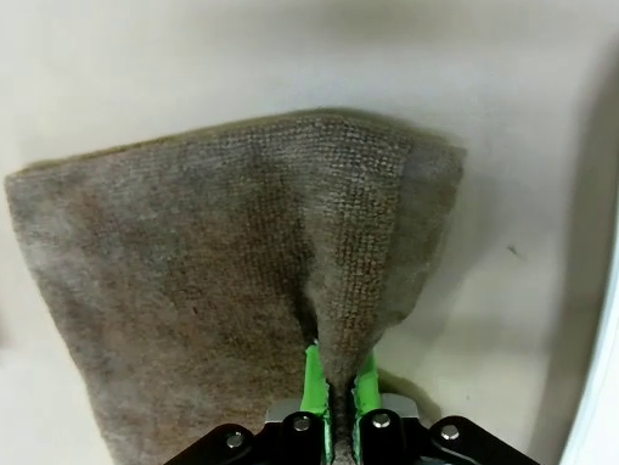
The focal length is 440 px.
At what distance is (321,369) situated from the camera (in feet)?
0.423

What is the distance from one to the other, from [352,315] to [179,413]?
9.8 cm

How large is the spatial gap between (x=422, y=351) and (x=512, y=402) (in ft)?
0.159

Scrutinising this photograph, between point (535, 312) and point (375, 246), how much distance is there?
72 millimetres

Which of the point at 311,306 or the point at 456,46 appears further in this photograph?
the point at 311,306

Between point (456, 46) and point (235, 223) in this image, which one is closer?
point (456, 46)

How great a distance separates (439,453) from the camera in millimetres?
86

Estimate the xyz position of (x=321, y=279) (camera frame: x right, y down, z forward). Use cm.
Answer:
(0.4, 1.4, 13.4)

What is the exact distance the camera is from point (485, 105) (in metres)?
0.125

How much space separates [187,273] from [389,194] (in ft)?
0.246

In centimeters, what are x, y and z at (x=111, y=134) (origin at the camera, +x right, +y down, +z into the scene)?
(-7.0, -3.5, 14.5)

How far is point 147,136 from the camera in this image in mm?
144

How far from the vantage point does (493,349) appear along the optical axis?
15.3 centimetres

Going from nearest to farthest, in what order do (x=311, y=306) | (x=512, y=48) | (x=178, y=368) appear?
1. (x=512, y=48)
2. (x=311, y=306)
3. (x=178, y=368)

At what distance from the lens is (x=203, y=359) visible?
163 mm

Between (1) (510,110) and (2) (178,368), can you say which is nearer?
(1) (510,110)

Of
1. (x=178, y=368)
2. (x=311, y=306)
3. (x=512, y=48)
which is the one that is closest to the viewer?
(x=512, y=48)

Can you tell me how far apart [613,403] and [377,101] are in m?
0.159

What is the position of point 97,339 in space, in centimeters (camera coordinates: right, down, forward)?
(-8.8, 4.4, 16.7)

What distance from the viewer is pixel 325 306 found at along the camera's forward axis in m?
0.131

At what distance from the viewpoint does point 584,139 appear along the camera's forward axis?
0.123 metres

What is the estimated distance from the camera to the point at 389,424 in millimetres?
95

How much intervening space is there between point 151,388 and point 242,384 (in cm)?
4.3
